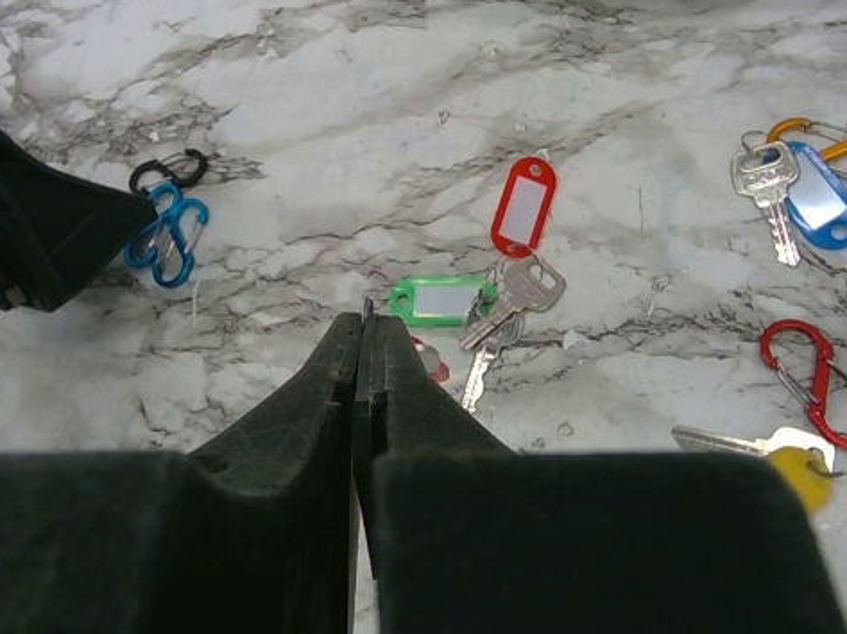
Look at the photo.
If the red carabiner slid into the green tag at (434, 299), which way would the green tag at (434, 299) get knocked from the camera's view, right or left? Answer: left
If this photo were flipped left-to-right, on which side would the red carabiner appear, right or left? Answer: left
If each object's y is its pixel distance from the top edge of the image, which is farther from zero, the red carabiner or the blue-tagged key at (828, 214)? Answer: the red carabiner
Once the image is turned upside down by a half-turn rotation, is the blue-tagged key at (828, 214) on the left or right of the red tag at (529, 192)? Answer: left
